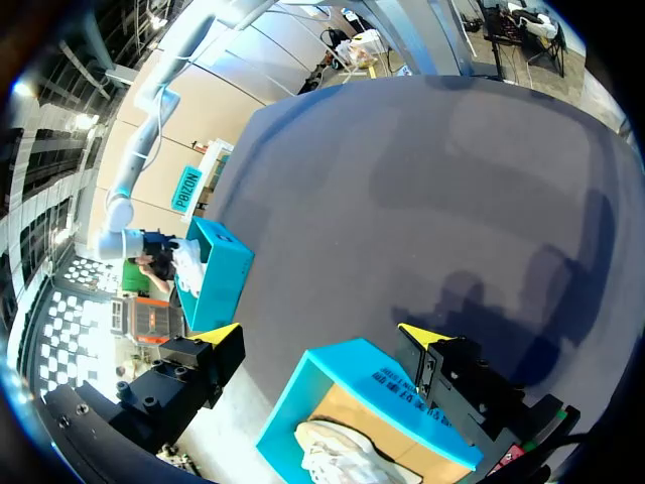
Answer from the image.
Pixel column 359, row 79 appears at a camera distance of 1669 millimetres.
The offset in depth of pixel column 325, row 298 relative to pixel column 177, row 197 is -1109 millimetres.
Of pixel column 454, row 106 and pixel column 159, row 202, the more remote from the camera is pixel column 159, row 202.
